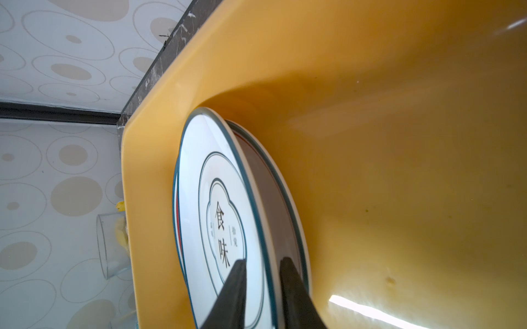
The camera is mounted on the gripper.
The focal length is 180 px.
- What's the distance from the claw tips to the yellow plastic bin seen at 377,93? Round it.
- around 10 cm
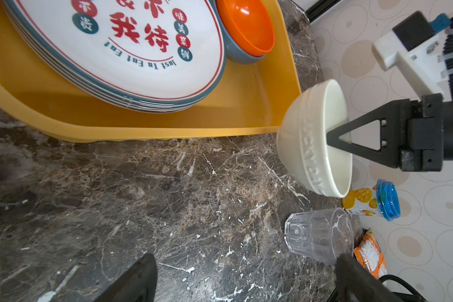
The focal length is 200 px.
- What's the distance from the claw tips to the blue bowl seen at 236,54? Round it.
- around 28 cm
